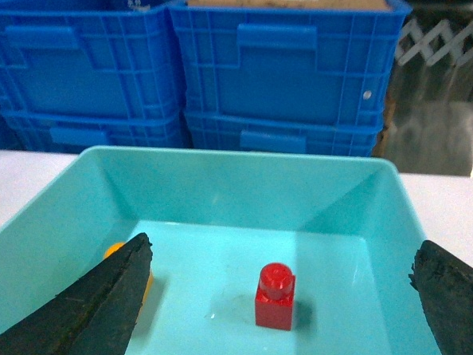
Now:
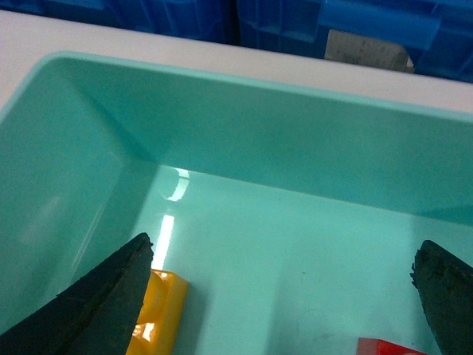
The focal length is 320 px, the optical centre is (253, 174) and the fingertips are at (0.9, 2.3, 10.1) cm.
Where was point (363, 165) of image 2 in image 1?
[265, 199]
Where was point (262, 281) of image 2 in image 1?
[201, 272]
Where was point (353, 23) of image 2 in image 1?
[259, 143]
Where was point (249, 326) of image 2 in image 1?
[192, 296]
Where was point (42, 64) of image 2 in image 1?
[85, 152]
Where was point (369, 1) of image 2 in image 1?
[266, 131]
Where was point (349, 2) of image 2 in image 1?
[254, 133]
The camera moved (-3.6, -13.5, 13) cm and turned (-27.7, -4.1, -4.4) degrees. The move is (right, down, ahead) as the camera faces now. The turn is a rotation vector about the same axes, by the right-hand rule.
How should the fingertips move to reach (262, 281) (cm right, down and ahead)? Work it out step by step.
Same point in image 1: (201, 272)
Lens distortion: small
Without the rotation = (201, 272) rotated by (27.7, 4.1, 4.4) degrees = (224, 110)
Disparity in y = 110 − 281 = -171 px
Pixels from centre = 110 − 174 = -64 px
Depth = (focal length × move down − pixels from centre × move ahead) ÷ disparity = (320 × (-13.5) − (-64) × 13) ÷ (-171) = (-4320 − (-832)) ÷ (-171) = -3488 ÷ (-171) = 20.4 cm
Right of the camera = (x − centre x) × depth ÷ focal length = (262 − 253) × 20.4 ÷ 320 = 0.6 cm
Down from the camera = (y − centre y) × depth ÷ focal length = (281 − 174) × 20.4 ÷ 320 = 6.8 cm
From the fingertips = (right, down, depth) − fingertips = (0.6, 6.8, 20.4) − (0.9, 2.3, 10.1) = (-0.3, 4.5, 10.3) cm
Between the fingers? no
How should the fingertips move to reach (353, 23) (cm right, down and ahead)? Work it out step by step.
Same point in image 1: (259, 143)
Lens distortion: small
Without the rotation = (259, 143) rotated by (27.7, 4.1, 4.4) degrees = (295, -34)
Disparity in x = 295 − 353 = -58 px
Pixels from centre = 295 − 253 = 42 px
Depth = (focal length × move right − pixels from centre × move ahead) ÷ disparity = (320 × (-3.6) − 42 × 13) ÷ (-58) = (-1152 − 546) ÷ (-58) = -1698 ÷ (-58) = 29.3 cm
Right of the camera ≈ 9.3 cm
Down from the camera ≈ -14.0 cm
From the fingertips = (right, down, depth) − fingertips = (9.3, -14.0, 29.3) − (0.9, 2.3, 10.1) = (8.4, -16.3, 19.2) cm
Between the fingers? no
